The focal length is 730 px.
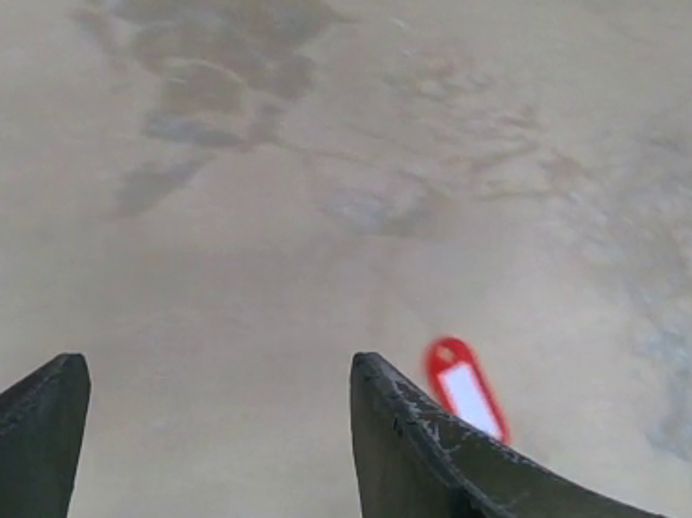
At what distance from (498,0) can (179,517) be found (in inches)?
9.68

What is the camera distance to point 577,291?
31.3 cm

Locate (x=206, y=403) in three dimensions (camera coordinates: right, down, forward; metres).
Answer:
(-0.045, 0.046, 0.229)

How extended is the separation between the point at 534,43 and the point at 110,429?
0.787 feet

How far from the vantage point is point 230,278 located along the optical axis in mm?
240

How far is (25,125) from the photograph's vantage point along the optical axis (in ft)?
0.705

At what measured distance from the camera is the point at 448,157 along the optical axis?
0.961 ft

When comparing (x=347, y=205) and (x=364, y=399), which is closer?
(x=364, y=399)

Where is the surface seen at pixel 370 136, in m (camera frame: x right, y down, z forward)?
(0.008, -0.046, 0.277)

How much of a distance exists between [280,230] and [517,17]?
15.4 centimetres

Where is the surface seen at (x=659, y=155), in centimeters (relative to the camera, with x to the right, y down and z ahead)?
(14.3, -4.8, 35.3)

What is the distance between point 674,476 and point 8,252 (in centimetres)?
27.9

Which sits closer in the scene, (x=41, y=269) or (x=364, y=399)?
(x=364, y=399)

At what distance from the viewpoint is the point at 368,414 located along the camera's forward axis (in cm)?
12.7

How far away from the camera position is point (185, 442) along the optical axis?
0.223 m

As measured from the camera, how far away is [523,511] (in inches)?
2.90

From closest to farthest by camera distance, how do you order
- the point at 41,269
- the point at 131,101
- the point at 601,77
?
the point at 41,269
the point at 131,101
the point at 601,77

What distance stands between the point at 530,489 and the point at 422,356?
7.41 inches

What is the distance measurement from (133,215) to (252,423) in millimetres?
78

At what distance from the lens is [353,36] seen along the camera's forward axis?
0.281 meters

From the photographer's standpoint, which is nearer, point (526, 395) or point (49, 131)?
point (49, 131)

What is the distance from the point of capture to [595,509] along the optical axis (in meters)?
0.076

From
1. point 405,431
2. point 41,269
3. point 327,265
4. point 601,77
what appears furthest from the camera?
point 601,77
